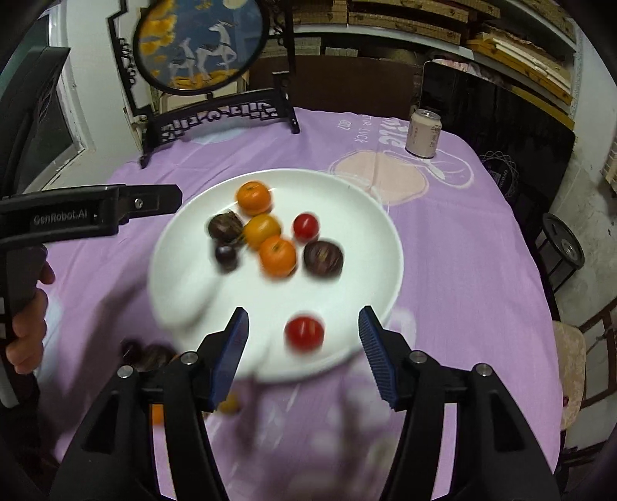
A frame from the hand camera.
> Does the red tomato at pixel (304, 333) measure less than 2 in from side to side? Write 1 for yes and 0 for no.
1
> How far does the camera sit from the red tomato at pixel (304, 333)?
6.4 in
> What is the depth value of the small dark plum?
8.8 in
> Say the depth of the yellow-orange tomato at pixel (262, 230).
9.3 in
